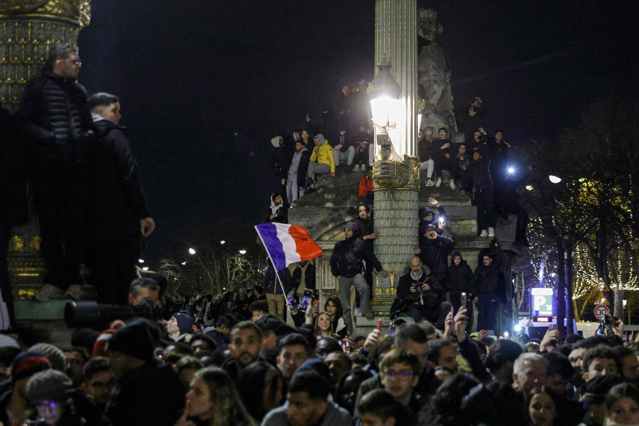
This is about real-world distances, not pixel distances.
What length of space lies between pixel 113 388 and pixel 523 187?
2664cm

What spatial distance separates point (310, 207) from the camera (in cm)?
3059

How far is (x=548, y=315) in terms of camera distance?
30.2m

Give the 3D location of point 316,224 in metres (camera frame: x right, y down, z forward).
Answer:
(-0.07, 0.28, 30.19)

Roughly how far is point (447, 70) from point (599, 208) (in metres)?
17.8

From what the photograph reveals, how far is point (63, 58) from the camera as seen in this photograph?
10433 millimetres

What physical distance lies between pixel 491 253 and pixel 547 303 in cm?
697

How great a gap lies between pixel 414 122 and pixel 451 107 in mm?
5489

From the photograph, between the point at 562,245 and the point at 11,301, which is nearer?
the point at 11,301

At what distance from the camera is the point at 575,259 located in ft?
205

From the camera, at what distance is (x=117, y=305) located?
11.1 meters

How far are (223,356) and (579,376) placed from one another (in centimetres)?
319

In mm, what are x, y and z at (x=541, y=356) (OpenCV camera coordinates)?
(1632, 1052, 9555)

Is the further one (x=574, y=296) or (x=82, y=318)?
(x=574, y=296)

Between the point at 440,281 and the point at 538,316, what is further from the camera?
the point at 538,316

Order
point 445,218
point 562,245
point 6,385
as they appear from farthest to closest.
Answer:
point 562,245, point 445,218, point 6,385

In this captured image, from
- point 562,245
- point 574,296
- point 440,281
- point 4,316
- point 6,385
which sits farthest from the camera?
point 574,296

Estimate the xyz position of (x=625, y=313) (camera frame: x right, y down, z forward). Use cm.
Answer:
(1736, 568, 7367)

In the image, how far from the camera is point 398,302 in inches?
874

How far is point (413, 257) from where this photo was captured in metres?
23.1

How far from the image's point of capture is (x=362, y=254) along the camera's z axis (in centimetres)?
2377

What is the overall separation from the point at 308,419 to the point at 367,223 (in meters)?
17.9

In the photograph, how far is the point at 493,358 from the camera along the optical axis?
10.3 meters
